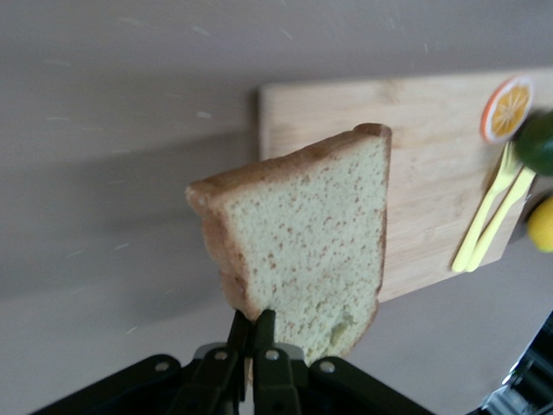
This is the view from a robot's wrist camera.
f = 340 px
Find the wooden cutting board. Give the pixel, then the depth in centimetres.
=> <432, 156>, 29.5 cm
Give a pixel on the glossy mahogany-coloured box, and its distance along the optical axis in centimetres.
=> I can't see the glossy mahogany-coloured box here.
